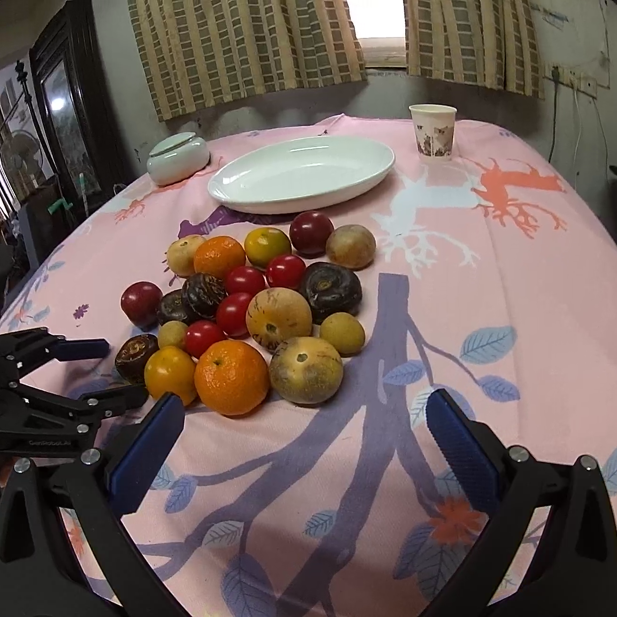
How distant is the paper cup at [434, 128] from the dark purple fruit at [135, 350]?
roughly 44.1 centimeters
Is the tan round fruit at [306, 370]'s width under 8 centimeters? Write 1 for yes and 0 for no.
1
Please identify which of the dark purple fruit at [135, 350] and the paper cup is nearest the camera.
the dark purple fruit
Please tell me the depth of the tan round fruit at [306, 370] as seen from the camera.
roughly 15.0 centimeters
